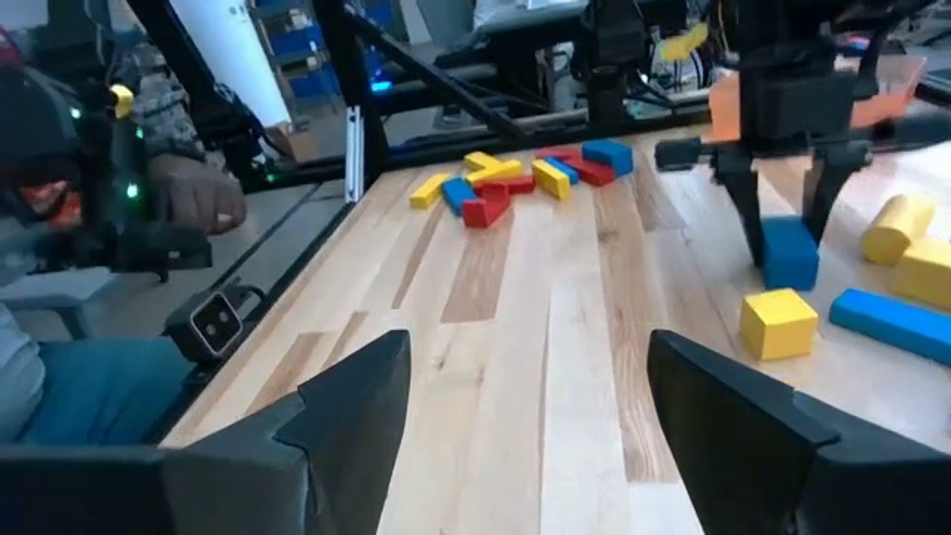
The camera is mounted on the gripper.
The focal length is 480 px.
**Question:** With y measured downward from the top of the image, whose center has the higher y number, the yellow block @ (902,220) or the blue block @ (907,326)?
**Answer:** the blue block

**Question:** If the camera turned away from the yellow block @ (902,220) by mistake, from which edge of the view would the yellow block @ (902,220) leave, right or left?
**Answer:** right

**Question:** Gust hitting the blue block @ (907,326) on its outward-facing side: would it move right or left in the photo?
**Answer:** left

